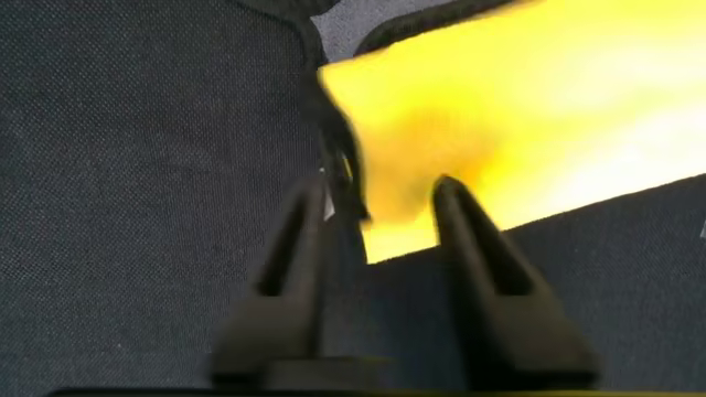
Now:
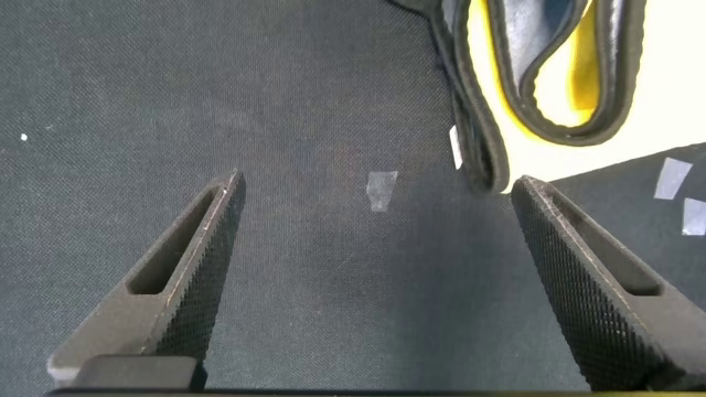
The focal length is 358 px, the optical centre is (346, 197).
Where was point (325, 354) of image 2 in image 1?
out of view
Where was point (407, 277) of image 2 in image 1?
[408, 331]
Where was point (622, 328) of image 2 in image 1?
on the gripper
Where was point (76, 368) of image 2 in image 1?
on the gripper
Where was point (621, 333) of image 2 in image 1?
on the gripper
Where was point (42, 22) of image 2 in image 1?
out of view
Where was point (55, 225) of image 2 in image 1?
out of view
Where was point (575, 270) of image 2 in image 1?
on the gripper
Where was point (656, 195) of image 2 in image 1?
[702, 232]
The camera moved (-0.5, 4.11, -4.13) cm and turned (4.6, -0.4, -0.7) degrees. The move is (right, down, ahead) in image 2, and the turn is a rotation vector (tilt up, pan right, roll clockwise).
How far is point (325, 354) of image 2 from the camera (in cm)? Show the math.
Match in image 1: out of view, so can't triangulate
Depth by eye ≈ 24.7 cm
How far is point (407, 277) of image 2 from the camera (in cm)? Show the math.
Match in image 1: (408, 331)
Lens distortion: small
With the camera's turn undone = (408, 331) rotated by (-4.6, 0.4, 0.7) degrees = (411, 366)
Disparity in y = 366 - 277 = 89 px
Pixels from centre = 366 - 197 = 169 px
Depth = (focal length · move down - pixels from centre · move ahead) / disparity = (358 · 4.11 - 169 · (-4.13)) / 89 = (1471.38 - (-697.97)) / 89 = 2169.35 / 89 = 24.4 cm
